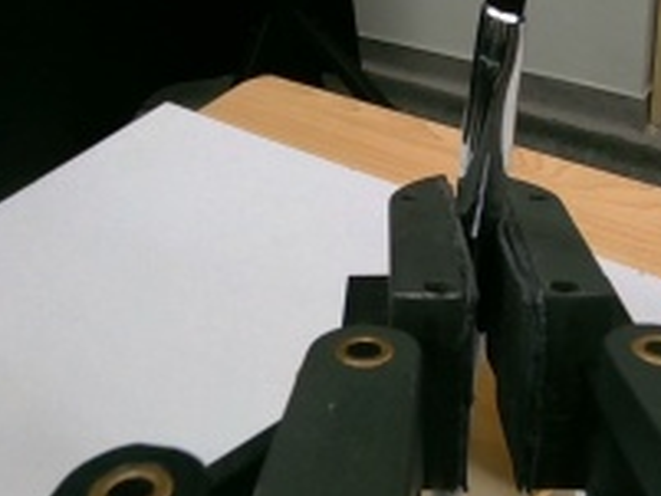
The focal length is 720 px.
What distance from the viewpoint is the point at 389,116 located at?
554 millimetres

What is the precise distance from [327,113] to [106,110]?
836 mm

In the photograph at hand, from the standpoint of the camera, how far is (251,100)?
61.3 cm

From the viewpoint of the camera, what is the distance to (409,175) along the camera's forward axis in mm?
489

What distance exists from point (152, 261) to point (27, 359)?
0.279 ft

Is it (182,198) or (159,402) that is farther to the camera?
(182,198)

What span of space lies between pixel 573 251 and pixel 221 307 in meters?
0.331

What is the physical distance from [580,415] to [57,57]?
125.9 cm

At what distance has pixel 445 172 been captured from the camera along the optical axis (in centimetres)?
48.8

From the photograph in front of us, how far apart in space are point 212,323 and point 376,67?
58.96 inches

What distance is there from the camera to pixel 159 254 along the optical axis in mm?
447

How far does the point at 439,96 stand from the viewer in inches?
65.95

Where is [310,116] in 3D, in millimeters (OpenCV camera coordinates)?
(-15, -106, 573)

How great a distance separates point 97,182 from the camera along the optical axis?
1.711ft

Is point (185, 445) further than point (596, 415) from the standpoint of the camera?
Yes

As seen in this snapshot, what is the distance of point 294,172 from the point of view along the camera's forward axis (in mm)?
487

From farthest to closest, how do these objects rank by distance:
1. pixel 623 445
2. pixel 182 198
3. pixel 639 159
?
pixel 639 159 > pixel 182 198 > pixel 623 445

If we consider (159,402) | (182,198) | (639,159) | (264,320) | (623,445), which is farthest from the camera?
(639,159)

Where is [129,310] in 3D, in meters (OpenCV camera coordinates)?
(-0.110, 0.034, 0.415)

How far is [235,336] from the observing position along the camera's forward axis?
38.3cm

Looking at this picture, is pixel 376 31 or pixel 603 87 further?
pixel 376 31

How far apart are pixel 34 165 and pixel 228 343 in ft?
3.239

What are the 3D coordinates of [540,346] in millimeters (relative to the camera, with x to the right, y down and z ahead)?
(23, 11, 76)
